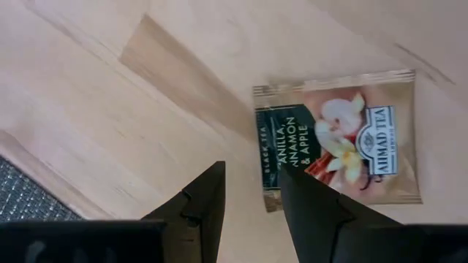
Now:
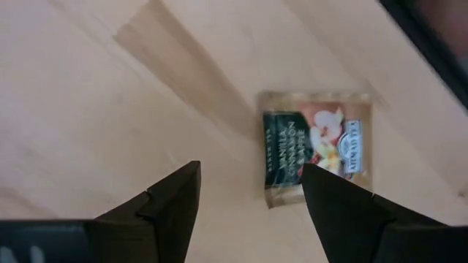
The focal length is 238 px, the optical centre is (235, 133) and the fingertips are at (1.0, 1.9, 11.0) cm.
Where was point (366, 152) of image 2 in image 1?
[408, 146]
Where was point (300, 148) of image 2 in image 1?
[302, 147]
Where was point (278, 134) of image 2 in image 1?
[274, 132]
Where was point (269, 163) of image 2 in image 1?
[266, 164]
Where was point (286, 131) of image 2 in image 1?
[284, 128]
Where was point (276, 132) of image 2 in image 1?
[271, 130]
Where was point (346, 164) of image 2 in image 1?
[370, 164]
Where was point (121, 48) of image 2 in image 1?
[125, 68]
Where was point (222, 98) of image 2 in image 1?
[215, 99]
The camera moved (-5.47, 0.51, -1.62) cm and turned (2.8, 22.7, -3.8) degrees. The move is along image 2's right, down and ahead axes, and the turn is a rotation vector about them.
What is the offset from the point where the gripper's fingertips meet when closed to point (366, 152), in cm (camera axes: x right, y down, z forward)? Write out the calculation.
Same point in image 1: (408, 146)
Lens distortion: small
Corrected for the turn = (408, 146) rotated by (-2.8, -22.7, 3.8) degrees = (290, 161)
Shift in x = 290 - 366 = -76 px
Pixels from centre = 290 - 235 = 55 px
Depth = (focal length × move right - pixels from centre × move ahead) / shift = (238 × (-5.47) - 55 × (-1.62)) / (-76) = (-1301.86 - (-89.1)) / (-76) = -1212.76 / (-76) = 16.0 cm
Right of the camera = (x - centre x) × depth / focal length = (366 - 235) × 16.0 / 238 = 8.8 cm
Down from the camera = (y - centre y) × depth / focal length = (152 - 133) × 16.0 / 238 = 1.3 cm
From the fingertips = (right, down, depth) - fingertips = (8.8, 1.3, 16.0) - (1.0, 1.9, 11.0) = (7.8, -0.6, 5.0) cm
Would the fingertips close on that exact spot? no
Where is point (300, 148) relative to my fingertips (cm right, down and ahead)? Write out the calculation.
Same point in image 1: (302, 147)
Lens distortion: small
Corrected for the turn = (302, 147) rotated by (-2.8, -22.7, 3.8) degrees = (205, 159)
Shift in x = 205 - 300 = -95 px
Pixels from centre = 205 - 235 = -30 px
Depth = (focal length × move right - pixels from centre × move ahead) / shift = (238 × (-5.47) - (-30) × (-1.62)) / (-95) = (-1301.86 - 48.6) / (-95) = -1350.46 / (-95) = 14.2 cm
Right of the camera = (x - centre x) × depth / focal length = (300 - 235) × 14.2 / 238 = 3.9 cm
Down from the camera = (y - centre y) × depth / focal length = (148 - 133) × 14.2 / 238 = 0.9 cm
From the fingertips = (right, down, depth) - fingertips = (3.9, 0.9, 14.2) - (1.0, 1.9, 11.0) = (2.9, -1.0, 3.2) cm
Would the fingertips close on that exact spot? no
